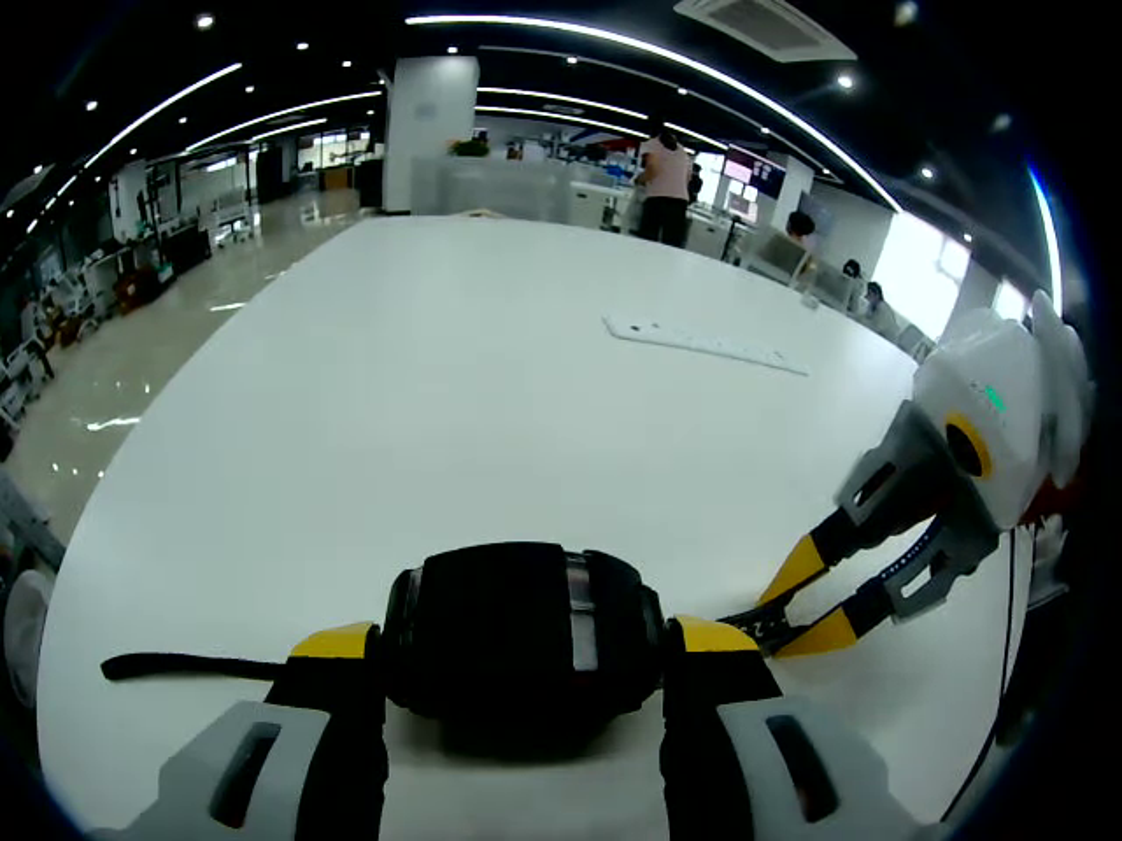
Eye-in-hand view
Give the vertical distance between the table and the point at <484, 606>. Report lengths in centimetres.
around 8.5 centimeters
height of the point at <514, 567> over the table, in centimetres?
around 8.7 centimeters
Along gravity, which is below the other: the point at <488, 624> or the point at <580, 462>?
the point at <580, 462>
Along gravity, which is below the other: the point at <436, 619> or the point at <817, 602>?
the point at <817, 602>
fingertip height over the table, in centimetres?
around 4.2 centimeters
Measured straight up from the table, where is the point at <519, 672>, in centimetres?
around 8.4 centimeters
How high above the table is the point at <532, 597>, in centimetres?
around 8.7 centimeters
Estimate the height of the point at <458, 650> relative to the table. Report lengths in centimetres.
around 8.1 centimeters
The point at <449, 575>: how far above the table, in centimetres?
around 8.2 centimeters
